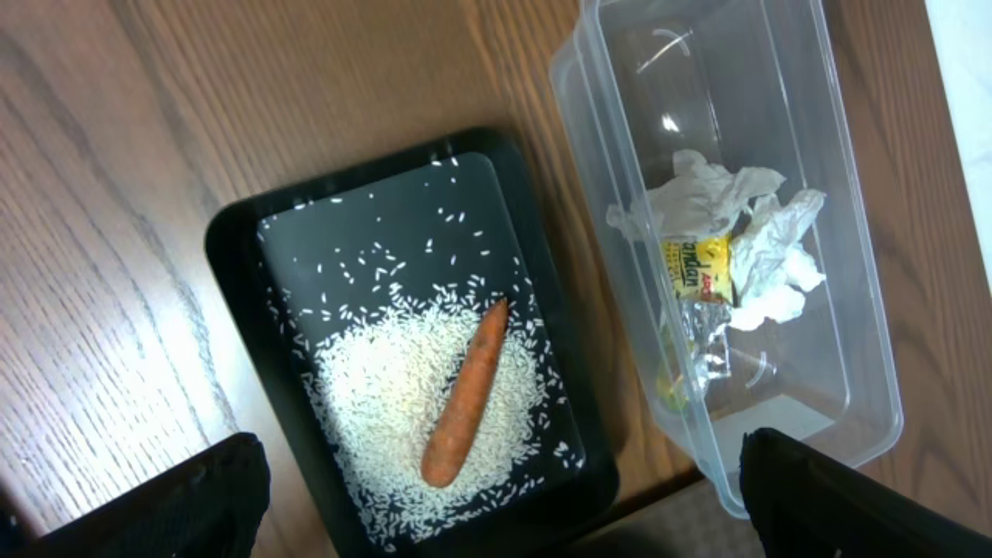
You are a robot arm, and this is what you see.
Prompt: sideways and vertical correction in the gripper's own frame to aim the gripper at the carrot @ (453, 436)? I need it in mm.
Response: You'd move 29 mm left and 162 mm down.

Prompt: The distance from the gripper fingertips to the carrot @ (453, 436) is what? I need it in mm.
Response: It measures 242 mm.

